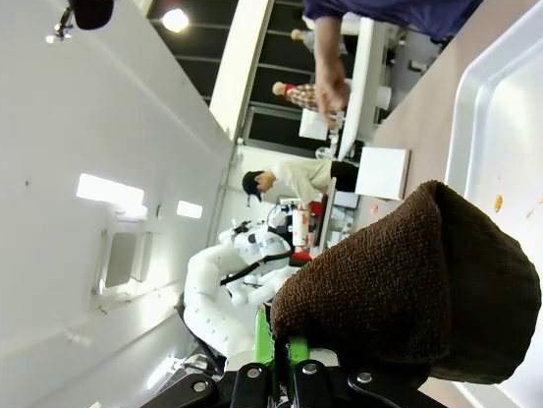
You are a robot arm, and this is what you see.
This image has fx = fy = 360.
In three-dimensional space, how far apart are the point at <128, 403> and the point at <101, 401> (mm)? Estimated: 689 mm.
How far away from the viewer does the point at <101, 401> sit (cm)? About 287.8 cm.
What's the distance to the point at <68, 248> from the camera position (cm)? About 228.2 cm.
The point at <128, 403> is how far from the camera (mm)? 3466 mm.
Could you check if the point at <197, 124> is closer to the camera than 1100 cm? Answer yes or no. Yes
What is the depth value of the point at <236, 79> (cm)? 529.3 cm from the camera.
